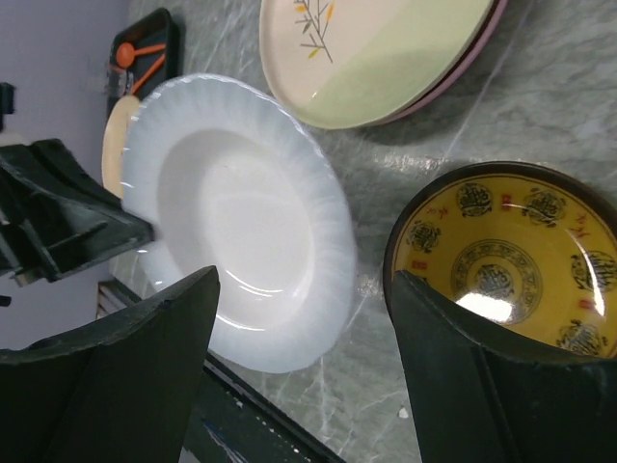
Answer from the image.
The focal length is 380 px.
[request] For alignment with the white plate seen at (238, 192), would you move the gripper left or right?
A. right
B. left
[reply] B
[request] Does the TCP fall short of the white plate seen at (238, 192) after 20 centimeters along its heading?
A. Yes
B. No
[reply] B
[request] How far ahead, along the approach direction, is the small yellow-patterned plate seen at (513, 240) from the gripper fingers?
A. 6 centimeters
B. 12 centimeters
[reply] A
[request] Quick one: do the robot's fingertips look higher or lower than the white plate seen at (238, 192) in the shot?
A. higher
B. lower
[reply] B
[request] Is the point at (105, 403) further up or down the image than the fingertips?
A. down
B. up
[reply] A
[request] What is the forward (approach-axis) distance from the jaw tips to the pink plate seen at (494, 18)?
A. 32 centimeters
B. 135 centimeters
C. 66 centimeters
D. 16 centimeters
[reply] D
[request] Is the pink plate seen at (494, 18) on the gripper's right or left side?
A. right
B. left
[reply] A
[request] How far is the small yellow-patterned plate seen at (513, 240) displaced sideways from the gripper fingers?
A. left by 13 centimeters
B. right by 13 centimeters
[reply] B
